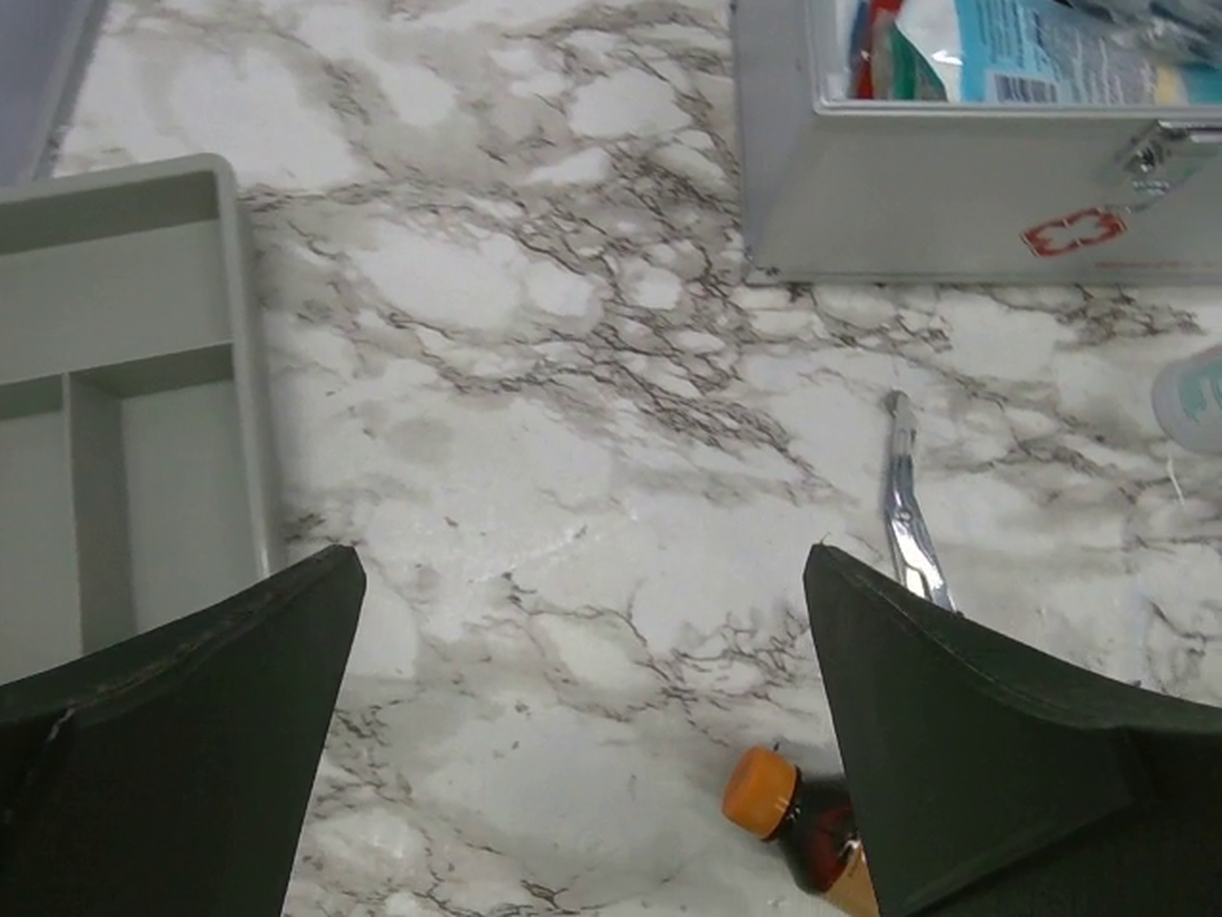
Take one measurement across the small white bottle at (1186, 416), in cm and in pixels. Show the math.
Actual size ≈ 3.9 cm
Edge pixels: (1186, 360), (1186, 447)
Size in pixels = 447 - 360 = 87 px
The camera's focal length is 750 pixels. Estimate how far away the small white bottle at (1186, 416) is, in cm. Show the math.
Depth = focal length · actual size / size in pixels = 750 · 3.9 / 87 = 33.6 cm
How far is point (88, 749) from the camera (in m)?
0.072
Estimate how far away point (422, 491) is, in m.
0.322
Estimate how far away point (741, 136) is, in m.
0.352
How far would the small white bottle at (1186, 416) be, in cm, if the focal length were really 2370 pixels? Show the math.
Depth = focal length · actual size / size in pixels = 2370 · 3.9 / 87 = 106.2 cm
